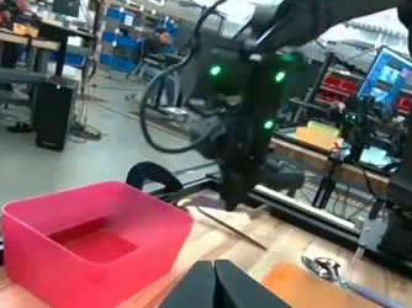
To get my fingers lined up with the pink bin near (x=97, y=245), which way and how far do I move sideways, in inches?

4.3 inches to the left

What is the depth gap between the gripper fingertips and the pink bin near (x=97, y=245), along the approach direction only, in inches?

Around 13.2 inches

